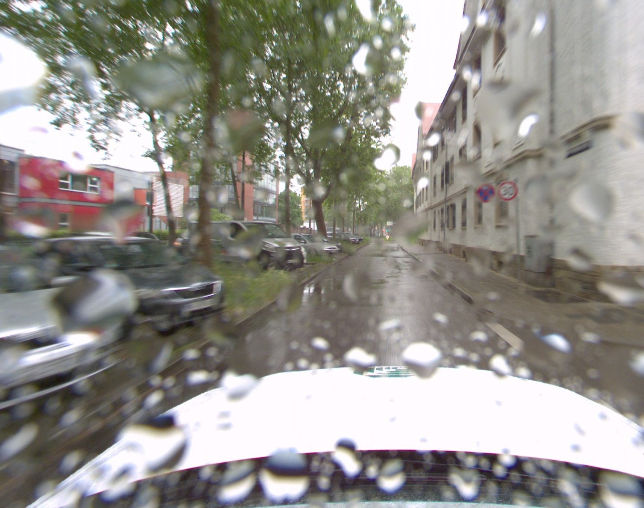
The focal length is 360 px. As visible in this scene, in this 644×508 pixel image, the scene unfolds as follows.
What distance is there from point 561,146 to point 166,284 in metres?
9.10

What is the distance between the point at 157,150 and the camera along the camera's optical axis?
72.0 feet

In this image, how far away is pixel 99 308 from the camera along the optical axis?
3970 millimetres

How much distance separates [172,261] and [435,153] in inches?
1125

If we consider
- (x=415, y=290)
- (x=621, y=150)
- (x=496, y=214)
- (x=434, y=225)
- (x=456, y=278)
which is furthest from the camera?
(x=434, y=225)

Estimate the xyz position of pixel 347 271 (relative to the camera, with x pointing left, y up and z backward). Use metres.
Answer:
(-1.07, -0.64, -13.99)

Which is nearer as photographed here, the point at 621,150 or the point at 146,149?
the point at 621,150

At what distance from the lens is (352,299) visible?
798cm

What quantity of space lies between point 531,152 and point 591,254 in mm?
3792

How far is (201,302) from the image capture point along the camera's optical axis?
19.7 ft

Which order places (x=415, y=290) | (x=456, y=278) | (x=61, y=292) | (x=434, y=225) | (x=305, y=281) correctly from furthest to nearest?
(x=434, y=225) → (x=305, y=281) → (x=456, y=278) → (x=415, y=290) → (x=61, y=292)

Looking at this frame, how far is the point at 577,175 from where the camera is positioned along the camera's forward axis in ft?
24.5

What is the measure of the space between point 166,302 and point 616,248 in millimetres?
8294

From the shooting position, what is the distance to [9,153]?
32.0 m

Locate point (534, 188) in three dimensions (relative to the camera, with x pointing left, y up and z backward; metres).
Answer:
(-6.17, 1.85, -9.61)

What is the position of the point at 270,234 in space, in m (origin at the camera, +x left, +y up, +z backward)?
(1.68, 0.68, -13.21)

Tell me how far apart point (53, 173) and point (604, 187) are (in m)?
38.4

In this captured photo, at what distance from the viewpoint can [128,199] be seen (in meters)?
41.7

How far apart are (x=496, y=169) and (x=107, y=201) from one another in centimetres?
3729

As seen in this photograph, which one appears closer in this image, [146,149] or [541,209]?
[541,209]

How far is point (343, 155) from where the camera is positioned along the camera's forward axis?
23.6 meters

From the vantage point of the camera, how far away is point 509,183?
9826mm
